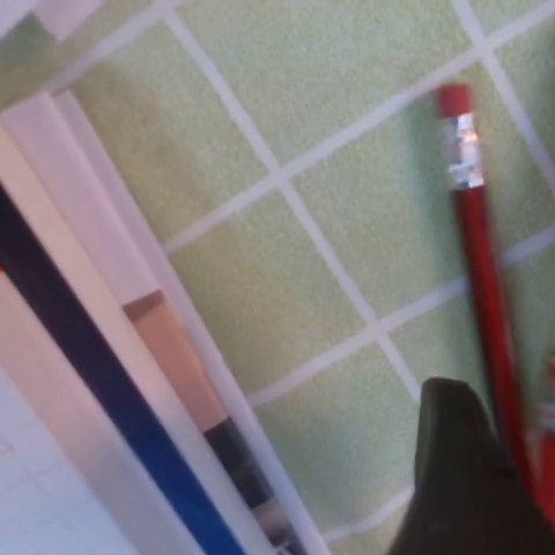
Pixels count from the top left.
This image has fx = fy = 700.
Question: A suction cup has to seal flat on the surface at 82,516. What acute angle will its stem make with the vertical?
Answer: 1°

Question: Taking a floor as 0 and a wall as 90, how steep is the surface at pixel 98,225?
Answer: 31°

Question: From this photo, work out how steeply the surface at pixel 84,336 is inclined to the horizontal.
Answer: 22°

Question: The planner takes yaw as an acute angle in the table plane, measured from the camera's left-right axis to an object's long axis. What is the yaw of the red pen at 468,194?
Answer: 76°

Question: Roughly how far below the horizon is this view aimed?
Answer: 73°

